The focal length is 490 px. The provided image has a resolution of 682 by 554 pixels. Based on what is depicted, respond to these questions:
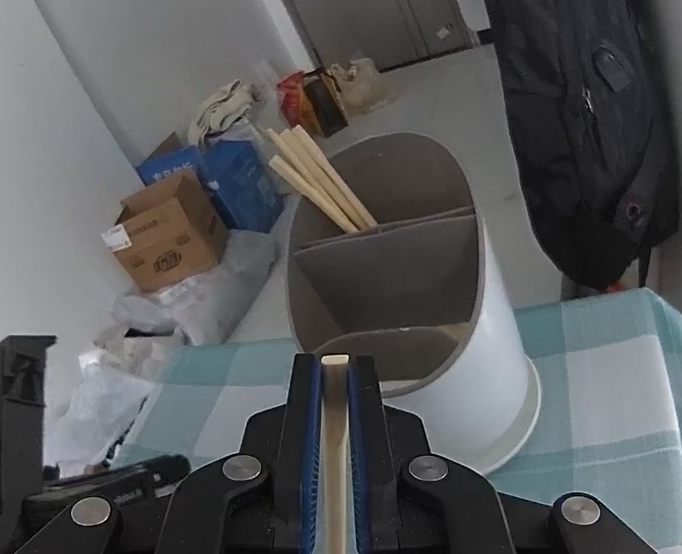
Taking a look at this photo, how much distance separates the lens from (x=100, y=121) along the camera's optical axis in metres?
1.273

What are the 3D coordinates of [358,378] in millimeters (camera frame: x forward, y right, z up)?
(113, 4, -24)

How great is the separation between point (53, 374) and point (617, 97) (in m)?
1.251

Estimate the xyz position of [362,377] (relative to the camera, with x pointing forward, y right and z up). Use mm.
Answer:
(113, 5, -24)

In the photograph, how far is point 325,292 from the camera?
282mm

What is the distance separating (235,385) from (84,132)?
1137 millimetres

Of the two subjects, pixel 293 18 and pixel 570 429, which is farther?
pixel 293 18

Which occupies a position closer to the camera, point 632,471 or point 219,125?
point 632,471

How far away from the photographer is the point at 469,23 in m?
2.152

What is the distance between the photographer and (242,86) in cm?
146.4

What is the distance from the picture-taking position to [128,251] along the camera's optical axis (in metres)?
1.209

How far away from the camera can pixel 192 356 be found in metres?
0.478

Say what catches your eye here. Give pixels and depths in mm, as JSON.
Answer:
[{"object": "holder", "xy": [490, 350], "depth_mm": 220}, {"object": "black backpack", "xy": [570, 47], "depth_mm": 328}]

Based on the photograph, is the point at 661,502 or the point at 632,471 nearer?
the point at 661,502

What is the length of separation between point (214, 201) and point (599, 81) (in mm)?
1200

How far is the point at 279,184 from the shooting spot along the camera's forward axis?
1637 mm

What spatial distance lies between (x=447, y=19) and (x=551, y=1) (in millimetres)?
2184

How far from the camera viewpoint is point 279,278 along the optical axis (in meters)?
1.328
